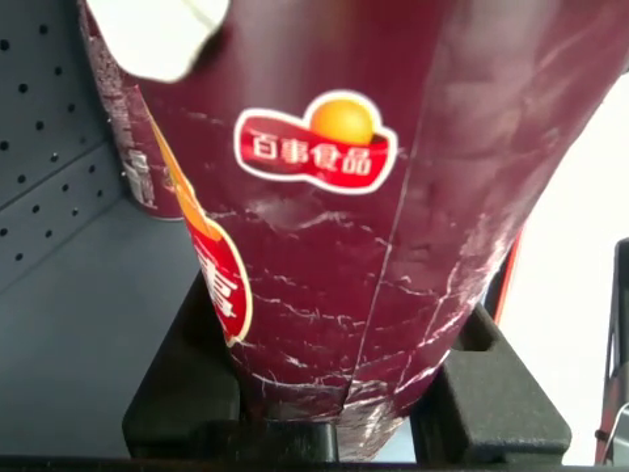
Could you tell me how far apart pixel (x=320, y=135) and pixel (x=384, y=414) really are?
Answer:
5.8cm
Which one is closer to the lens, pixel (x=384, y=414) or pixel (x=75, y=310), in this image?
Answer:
pixel (x=384, y=414)
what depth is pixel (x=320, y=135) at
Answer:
3.9cm
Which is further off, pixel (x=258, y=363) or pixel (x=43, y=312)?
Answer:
pixel (x=43, y=312)
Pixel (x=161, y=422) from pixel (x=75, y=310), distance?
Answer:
24.7cm
